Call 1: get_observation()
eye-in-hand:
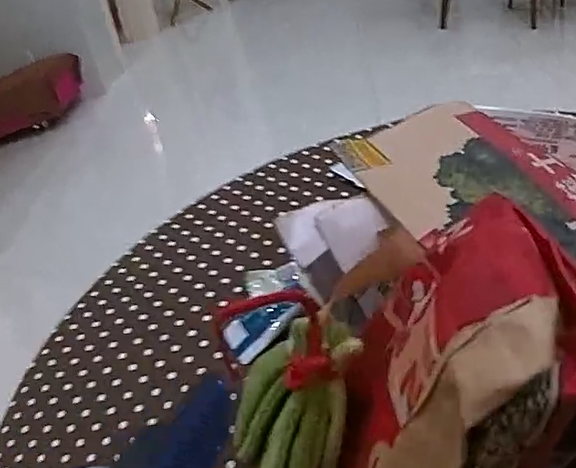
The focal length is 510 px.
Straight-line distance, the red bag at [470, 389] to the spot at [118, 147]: 2.4 meters.
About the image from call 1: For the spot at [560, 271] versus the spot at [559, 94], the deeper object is the spot at [559, 94].
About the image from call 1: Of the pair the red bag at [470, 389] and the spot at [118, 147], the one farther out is the spot at [118, 147].
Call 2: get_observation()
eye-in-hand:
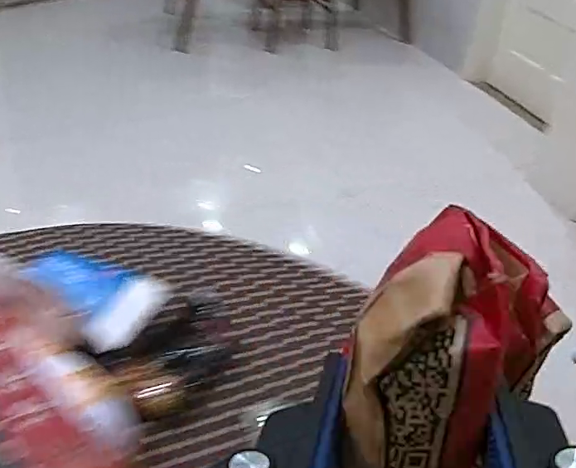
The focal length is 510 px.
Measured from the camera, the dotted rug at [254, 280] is 0.3 meters away.
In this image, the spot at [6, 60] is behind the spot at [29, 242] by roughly 2.3 meters.
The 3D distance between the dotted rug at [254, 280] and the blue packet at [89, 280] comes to 0.1 meters.
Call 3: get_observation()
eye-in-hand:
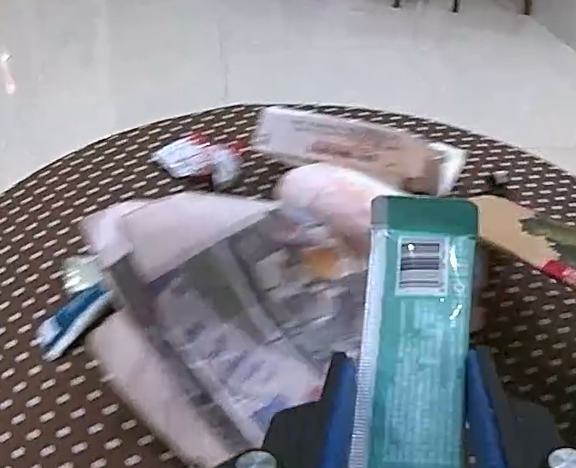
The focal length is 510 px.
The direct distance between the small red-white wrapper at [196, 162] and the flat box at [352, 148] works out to 0.1 meters.
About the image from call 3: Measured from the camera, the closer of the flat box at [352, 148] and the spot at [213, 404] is the spot at [213, 404].
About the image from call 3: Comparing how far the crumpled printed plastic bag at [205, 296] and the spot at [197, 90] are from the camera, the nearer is the crumpled printed plastic bag at [205, 296].
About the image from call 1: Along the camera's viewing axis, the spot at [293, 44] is 2.9 meters out.
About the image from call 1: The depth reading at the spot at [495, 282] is 0.1 meters.
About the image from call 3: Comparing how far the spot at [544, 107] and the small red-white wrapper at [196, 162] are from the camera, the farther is the spot at [544, 107].
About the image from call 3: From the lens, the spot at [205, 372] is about 0.2 meters away.
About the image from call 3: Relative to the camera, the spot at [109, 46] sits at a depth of 2.2 meters.
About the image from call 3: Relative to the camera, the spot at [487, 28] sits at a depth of 2.6 meters.
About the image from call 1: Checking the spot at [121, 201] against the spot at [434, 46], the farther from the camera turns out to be the spot at [434, 46].
